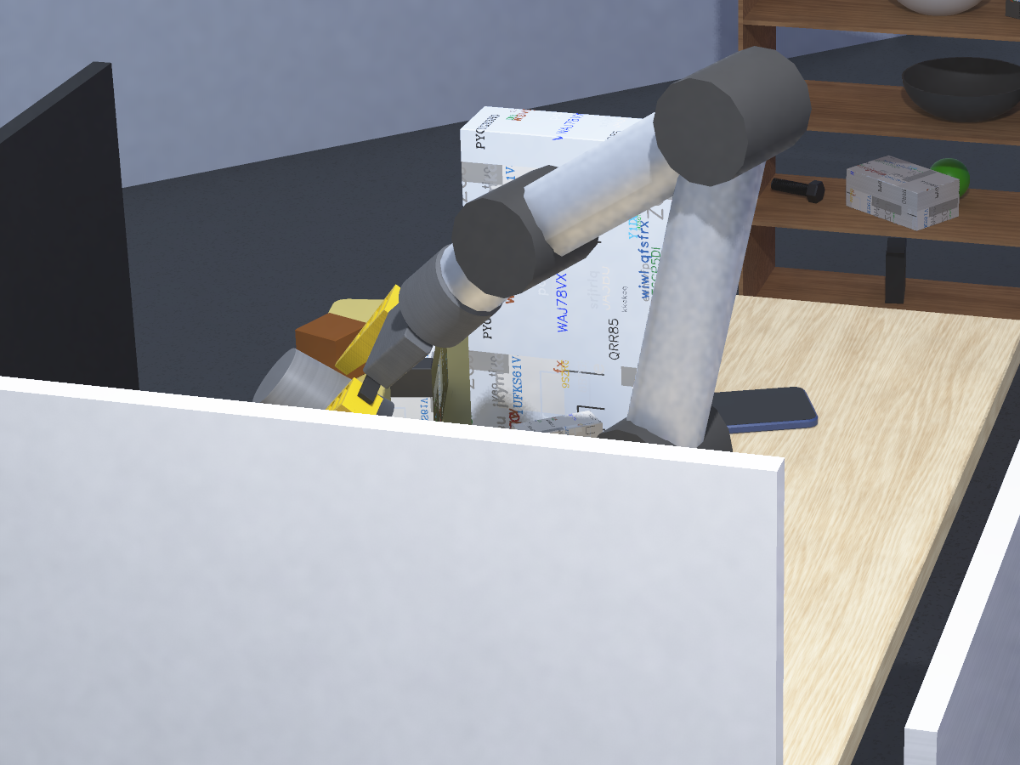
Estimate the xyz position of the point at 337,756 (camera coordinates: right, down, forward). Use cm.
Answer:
(-11.3, 24.6, 205.3)

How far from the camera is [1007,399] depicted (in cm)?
458.7

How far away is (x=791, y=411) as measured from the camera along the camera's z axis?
2.75 meters

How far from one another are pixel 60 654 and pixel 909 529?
0.78 m

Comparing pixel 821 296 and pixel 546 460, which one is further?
pixel 821 296

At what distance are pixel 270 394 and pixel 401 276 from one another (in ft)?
8.70

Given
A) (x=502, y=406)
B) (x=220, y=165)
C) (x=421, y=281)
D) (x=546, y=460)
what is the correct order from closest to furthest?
(x=546, y=460) < (x=421, y=281) < (x=502, y=406) < (x=220, y=165)

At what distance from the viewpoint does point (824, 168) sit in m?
5.53

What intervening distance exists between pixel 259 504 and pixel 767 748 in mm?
356

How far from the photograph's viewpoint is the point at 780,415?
274.2 centimetres

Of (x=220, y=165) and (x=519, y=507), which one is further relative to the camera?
(x=220, y=165)

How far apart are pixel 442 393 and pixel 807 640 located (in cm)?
52.3

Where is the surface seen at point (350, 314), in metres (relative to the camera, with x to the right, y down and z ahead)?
(-0.153, -0.065, 3.007)

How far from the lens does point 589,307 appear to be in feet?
8.39

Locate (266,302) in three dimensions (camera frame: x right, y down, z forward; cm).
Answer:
(-39.1, -12.9, 502.8)

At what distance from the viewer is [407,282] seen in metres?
2.38

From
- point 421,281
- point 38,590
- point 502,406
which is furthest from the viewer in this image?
point 502,406

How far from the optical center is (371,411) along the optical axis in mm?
2404

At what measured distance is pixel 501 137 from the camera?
8.279ft

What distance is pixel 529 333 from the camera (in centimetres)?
258.5

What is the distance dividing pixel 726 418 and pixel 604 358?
20.7cm

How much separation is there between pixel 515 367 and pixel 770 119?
0.53 metres
